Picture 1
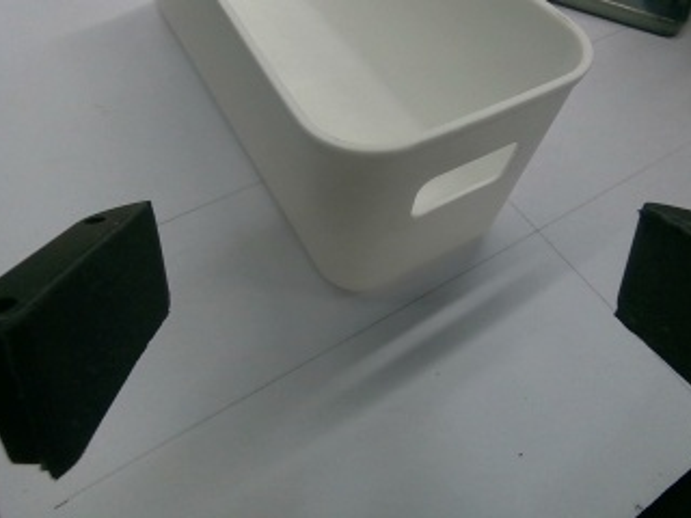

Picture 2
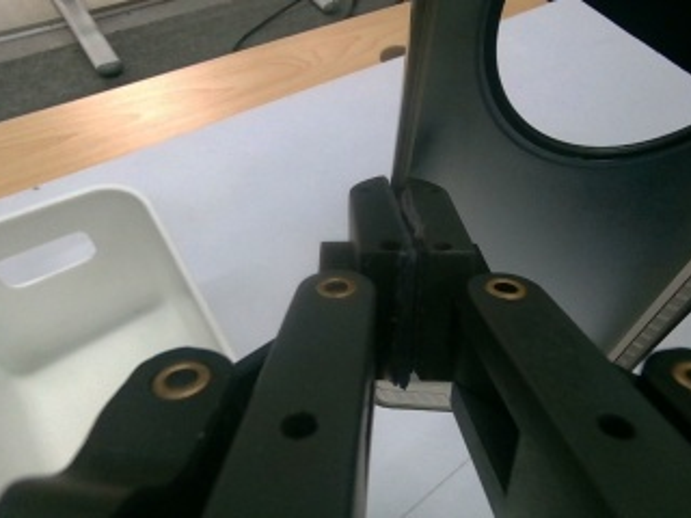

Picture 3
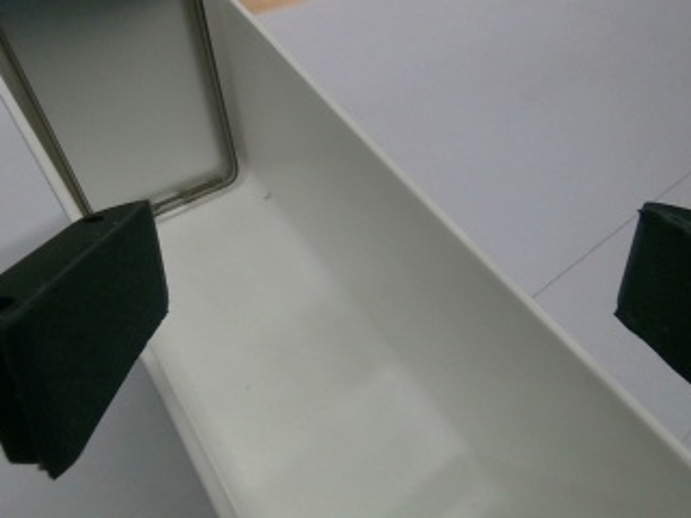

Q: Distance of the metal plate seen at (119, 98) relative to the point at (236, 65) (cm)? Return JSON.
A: {"value_cm": 5.5}
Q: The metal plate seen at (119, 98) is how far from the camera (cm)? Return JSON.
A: {"value_cm": 21.6}
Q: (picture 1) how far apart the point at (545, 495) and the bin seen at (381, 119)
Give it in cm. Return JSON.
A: {"value_cm": 19.0}
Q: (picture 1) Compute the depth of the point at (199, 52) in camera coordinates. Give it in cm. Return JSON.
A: {"value_cm": 23.6}
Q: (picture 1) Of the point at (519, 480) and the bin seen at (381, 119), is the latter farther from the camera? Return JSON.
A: {"value": true}
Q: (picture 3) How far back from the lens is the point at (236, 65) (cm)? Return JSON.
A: {"value_cm": 22.3}
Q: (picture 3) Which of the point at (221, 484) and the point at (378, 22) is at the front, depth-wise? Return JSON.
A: {"value": "point at (221, 484)"}
